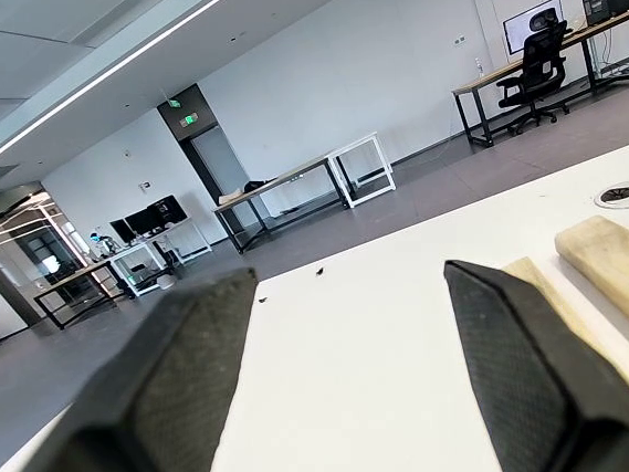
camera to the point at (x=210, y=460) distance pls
Roughly 7 cm.

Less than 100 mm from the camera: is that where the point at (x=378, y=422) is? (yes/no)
No

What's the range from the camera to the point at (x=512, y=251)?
Depth: 33 cm.

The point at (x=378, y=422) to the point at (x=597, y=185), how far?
Just about 38 cm.

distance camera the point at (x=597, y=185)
38 cm.

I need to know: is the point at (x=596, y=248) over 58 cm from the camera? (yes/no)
No

